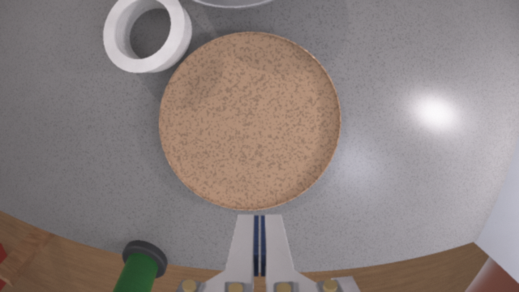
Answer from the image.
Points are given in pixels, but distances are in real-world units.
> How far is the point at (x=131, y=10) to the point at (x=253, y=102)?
20.7 cm.
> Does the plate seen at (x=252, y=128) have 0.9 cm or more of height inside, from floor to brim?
Yep.
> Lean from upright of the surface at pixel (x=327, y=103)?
72 degrees.
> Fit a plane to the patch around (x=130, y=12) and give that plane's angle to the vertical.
0 degrees.
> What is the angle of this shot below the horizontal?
72 degrees.
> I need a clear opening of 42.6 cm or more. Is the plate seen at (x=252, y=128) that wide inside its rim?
Nope.
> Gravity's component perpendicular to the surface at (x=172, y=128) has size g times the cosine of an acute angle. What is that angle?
16 degrees.
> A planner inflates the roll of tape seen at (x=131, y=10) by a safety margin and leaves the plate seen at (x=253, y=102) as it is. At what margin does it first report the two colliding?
0.9 cm.
